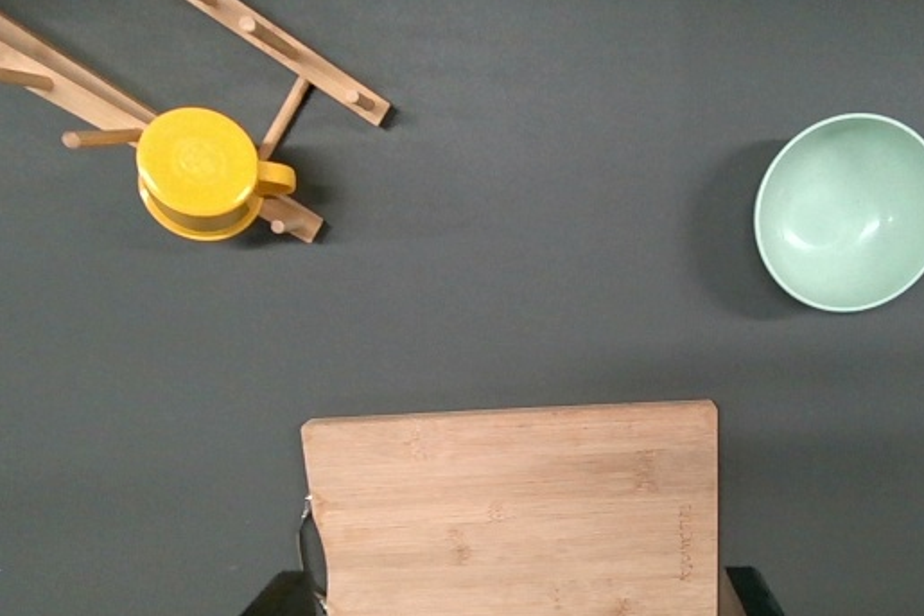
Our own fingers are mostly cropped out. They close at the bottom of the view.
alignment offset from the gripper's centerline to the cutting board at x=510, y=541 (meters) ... left 0.036 / down 0.131
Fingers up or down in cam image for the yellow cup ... up
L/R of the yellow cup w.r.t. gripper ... left
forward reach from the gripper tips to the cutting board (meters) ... 0.401
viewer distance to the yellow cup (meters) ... 0.423
